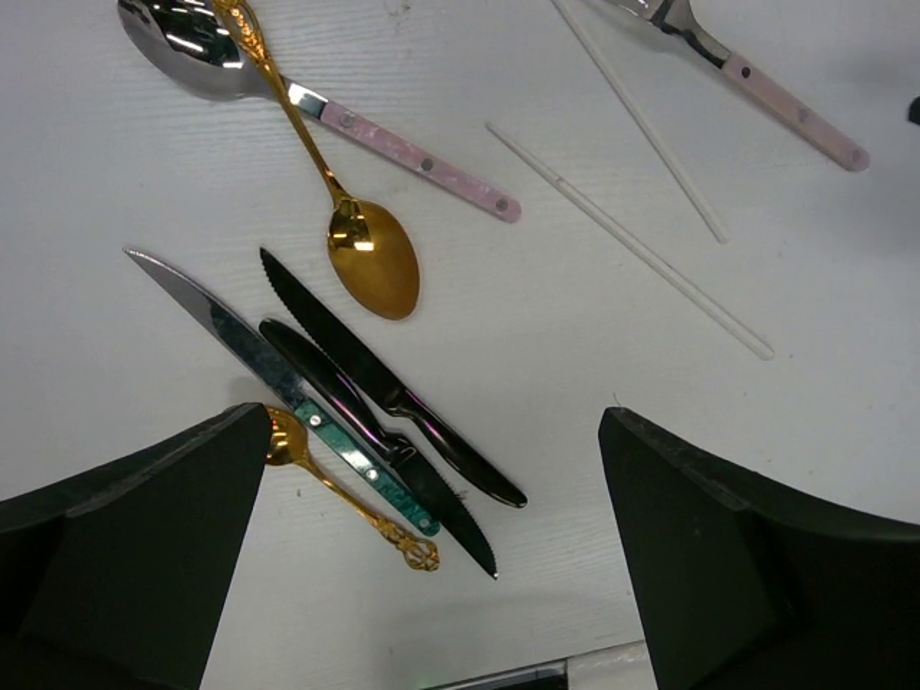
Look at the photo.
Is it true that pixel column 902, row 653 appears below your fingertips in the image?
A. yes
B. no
A.
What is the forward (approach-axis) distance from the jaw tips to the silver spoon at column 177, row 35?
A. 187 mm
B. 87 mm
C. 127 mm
A.
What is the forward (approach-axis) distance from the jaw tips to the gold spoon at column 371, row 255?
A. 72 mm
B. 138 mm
B.
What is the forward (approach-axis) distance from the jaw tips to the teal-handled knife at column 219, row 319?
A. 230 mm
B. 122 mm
B.
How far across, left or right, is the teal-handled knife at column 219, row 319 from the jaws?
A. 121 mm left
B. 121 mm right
A.
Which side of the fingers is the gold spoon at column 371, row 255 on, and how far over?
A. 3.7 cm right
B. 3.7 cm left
B.
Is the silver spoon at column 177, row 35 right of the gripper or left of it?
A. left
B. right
A.
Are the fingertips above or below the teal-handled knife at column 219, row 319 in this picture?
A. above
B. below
B.
